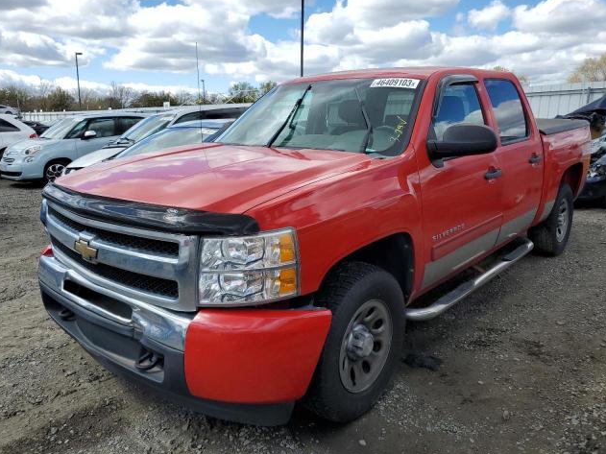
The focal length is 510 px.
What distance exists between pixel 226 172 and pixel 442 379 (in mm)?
1839

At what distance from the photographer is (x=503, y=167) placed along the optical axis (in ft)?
12.4

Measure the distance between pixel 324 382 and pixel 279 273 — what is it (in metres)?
0.62

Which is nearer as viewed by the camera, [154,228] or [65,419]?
[154,228]

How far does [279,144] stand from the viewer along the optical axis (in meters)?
3.42

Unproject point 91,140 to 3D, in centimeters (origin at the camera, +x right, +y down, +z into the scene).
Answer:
(-499, -204, 1202)

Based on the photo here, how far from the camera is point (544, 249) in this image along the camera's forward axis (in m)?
5.51

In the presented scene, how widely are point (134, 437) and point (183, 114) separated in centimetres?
908

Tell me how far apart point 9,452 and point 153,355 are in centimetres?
94

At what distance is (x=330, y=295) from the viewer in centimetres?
241

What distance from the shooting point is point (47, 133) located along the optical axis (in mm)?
12480

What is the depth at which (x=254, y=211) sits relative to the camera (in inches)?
83.4

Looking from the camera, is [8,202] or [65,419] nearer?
[65,419]

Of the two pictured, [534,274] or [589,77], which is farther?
[589,77]

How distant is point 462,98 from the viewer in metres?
3.66

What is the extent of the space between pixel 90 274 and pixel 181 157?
0.93m

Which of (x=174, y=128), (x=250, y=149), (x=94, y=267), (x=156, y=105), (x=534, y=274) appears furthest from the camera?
(x=156, y=105)

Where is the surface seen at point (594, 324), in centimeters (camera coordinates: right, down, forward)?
(225, 75, 393)

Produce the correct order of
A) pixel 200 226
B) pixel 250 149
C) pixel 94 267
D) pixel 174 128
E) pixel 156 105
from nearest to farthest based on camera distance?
pixel 200 226 → pixel 94 267 → pixel 250 149 → pixel 174 128 → pixel 156 105

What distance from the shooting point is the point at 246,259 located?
6.85 ft

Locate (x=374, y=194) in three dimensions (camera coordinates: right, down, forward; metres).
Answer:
(0.36, -0.17, 2.60)

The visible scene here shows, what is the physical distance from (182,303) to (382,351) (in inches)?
48.2

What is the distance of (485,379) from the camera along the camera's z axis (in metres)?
3.16
